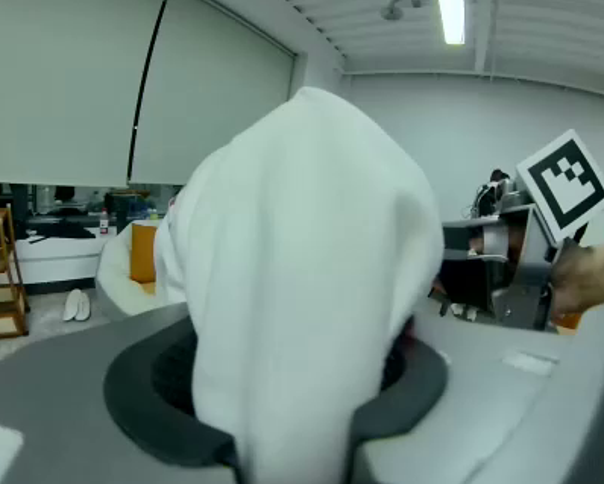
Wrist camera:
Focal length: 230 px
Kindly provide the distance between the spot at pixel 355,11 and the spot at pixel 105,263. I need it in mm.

About 3159 mm

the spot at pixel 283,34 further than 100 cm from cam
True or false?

True

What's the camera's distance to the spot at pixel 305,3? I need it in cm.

About 157.4 cm

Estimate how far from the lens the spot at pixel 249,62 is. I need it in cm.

About 184.9 cm

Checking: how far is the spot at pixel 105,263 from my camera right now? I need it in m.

About 1.150 m

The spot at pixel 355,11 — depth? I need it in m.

About 1.611 m

